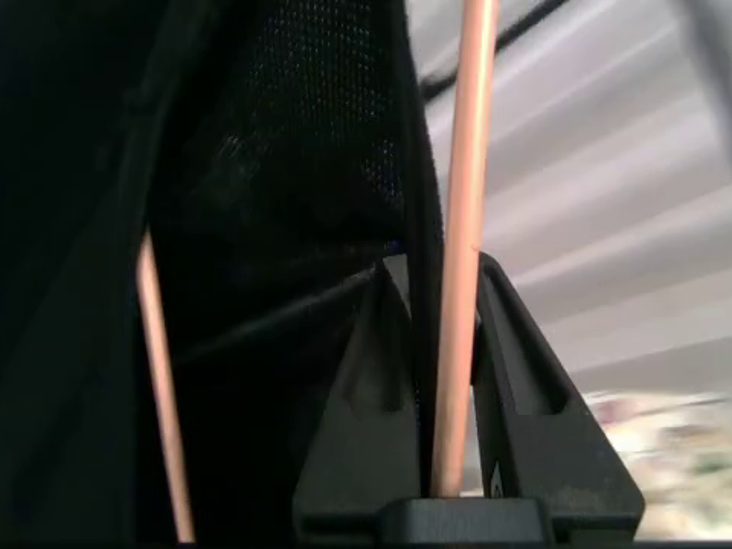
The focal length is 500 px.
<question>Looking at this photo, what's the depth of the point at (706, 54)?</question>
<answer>0.97 m</answer>
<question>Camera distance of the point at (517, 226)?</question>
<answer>1.33 m</answer>
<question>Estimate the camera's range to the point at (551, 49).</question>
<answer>1.26 m</answer>
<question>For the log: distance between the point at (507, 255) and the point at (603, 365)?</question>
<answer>0.38 m</answer>
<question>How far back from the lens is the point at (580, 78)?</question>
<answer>1.19 m</answer>
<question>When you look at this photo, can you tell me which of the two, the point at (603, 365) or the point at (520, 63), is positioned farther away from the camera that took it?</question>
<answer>the point at (520, 63)</answer>
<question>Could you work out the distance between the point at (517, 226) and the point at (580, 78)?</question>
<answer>0.40 m</answer>
